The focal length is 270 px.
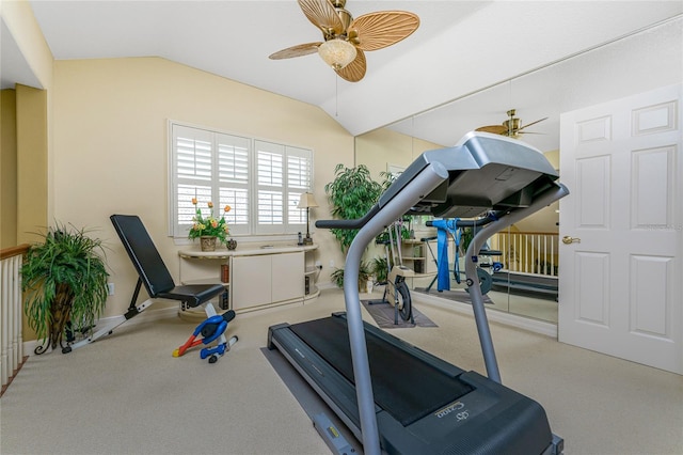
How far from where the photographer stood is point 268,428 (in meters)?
1.44

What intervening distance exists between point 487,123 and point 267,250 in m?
3.04

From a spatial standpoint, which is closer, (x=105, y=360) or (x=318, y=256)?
(x=105, y=360)

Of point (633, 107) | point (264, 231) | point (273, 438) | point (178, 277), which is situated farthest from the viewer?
point (264, 231)

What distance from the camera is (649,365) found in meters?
2.07

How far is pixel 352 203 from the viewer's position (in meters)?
4.26

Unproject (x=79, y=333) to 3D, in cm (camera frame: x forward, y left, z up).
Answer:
(253, 245, -99)

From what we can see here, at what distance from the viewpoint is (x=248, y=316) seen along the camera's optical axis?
319cm

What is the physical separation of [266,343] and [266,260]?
1.12 m

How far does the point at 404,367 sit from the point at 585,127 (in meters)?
2.57

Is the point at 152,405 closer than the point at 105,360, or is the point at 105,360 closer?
the point at 152,405

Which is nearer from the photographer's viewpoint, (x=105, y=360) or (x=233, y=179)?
(x=105, y=360)

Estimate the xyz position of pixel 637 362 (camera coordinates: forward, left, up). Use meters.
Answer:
(2.12, -2.32, -1.06)

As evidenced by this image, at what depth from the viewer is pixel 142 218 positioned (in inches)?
121

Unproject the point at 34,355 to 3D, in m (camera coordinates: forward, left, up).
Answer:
(2.23, 2.54, -1.05)

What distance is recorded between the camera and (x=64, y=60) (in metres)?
2.67

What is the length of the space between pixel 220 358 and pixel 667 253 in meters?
3.53

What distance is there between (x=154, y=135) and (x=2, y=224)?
5.05 feet

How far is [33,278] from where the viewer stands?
6.93 ft

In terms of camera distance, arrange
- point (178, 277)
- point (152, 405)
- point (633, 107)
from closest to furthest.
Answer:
1. point (152, 405)
2. point (633, 107)
3. point (178, 277)

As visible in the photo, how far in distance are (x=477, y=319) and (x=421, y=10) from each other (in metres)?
2.65

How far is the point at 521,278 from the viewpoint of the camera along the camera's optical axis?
2.87m

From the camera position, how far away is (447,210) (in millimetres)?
1265
